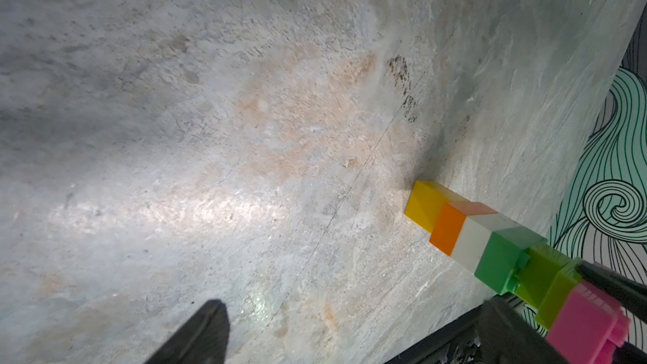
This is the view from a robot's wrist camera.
[request] In a straight line, how far is the toy blocks located at column 487, row 241 from the fingertips? Tell me briefly.
[reply] It's 14.3 centimetres.
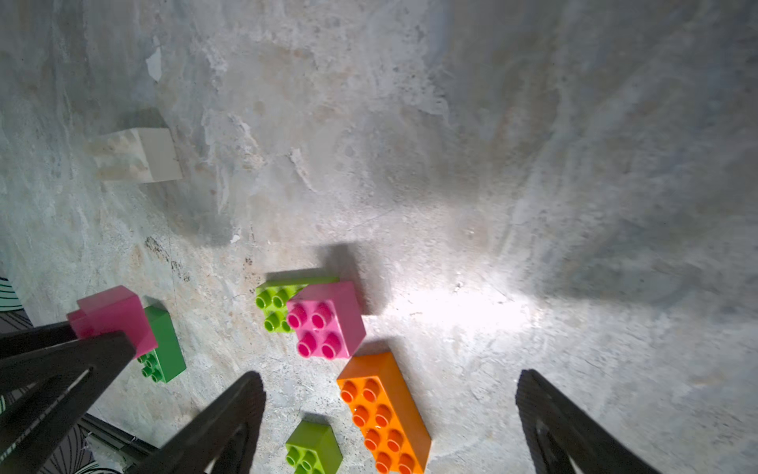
[request] In a straight line, how far is the orange brick located at column 385, row 410 from the fingertips? Tell me briefly.
[reply] It's 7.0 centimetres.
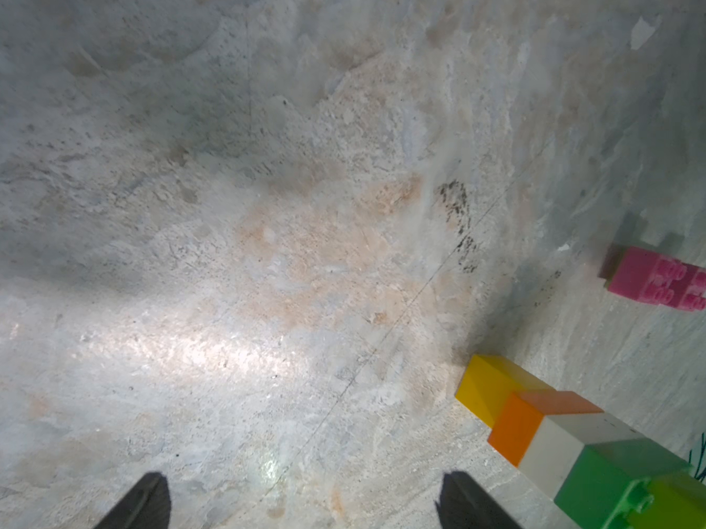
[request] In a straight line, how far is the white block located at column 571, row 449 from the fingertips? Tell me briefly.
[reply] It's 14.3 centimetres.
